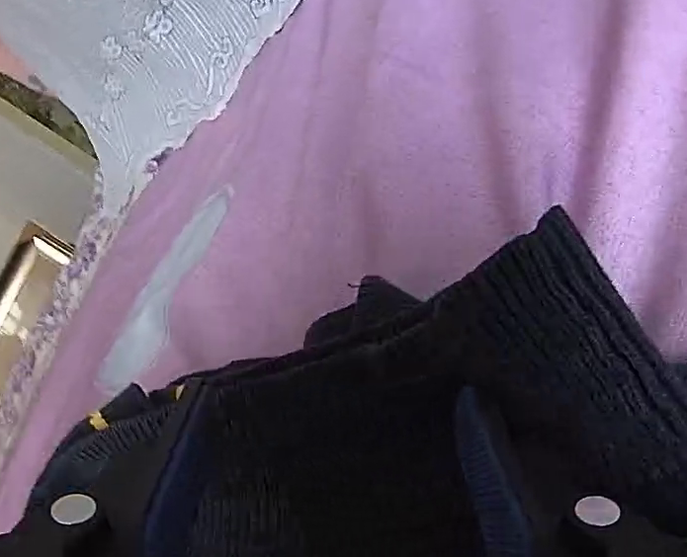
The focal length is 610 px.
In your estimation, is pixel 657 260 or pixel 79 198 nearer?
pixel 657 260

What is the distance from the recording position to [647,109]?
0.138 m

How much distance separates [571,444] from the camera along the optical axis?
0.328 ft

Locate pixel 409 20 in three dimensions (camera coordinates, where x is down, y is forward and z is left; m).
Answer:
(-0.107, 0.236, -0.028)

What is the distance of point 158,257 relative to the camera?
1.610ft

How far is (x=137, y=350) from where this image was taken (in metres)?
0.360

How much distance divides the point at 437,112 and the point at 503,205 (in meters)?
0.055

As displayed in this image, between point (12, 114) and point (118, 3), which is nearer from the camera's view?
point (118, 3)

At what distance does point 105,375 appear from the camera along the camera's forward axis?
39.1 centimetres

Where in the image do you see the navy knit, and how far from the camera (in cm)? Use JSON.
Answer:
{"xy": [534, 358], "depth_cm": 10.7}

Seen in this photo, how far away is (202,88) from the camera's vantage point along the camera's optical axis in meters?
0.625

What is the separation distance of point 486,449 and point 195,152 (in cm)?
53.3

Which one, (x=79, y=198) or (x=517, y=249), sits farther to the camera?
(x=79, y=198)

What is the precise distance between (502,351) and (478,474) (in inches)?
0.94

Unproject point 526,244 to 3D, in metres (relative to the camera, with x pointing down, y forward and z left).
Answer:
(-0.006, 0.111, -0.034)

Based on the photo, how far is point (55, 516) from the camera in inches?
2.97

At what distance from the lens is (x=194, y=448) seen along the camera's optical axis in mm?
105

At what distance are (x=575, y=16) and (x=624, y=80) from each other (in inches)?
1.76
